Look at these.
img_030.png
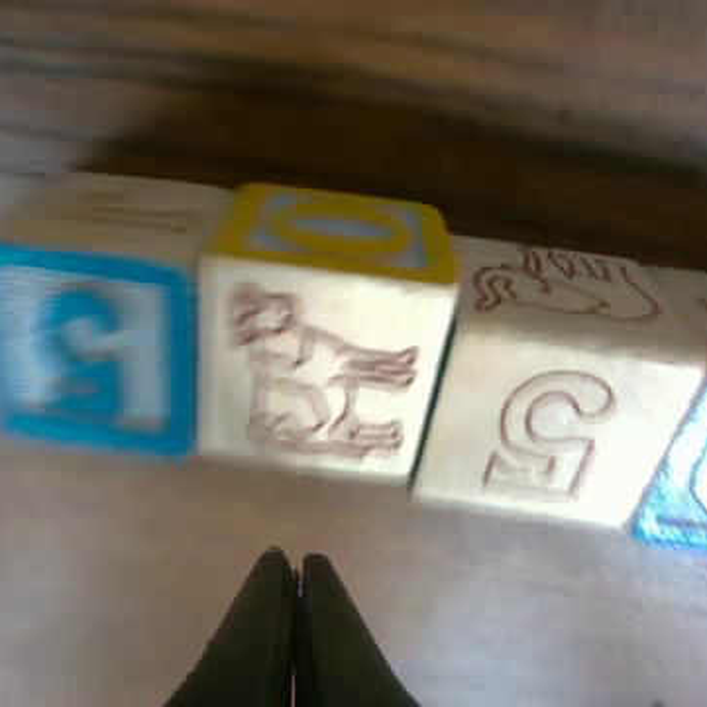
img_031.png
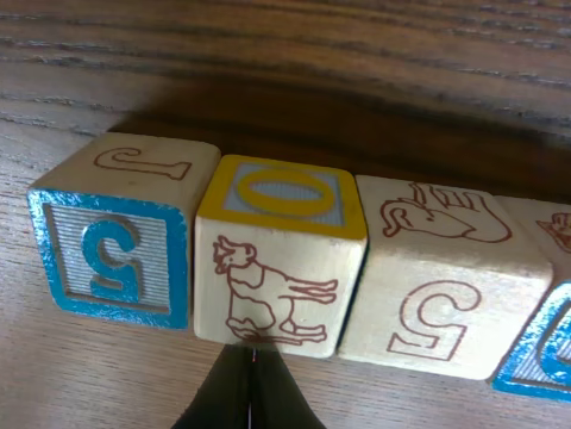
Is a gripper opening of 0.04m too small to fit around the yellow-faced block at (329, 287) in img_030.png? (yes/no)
No.
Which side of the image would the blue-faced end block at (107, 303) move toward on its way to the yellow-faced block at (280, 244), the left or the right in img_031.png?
right
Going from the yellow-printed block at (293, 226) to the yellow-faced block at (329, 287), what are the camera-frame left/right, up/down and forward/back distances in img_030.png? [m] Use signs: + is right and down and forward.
[0.004, 0.008, -0.008]
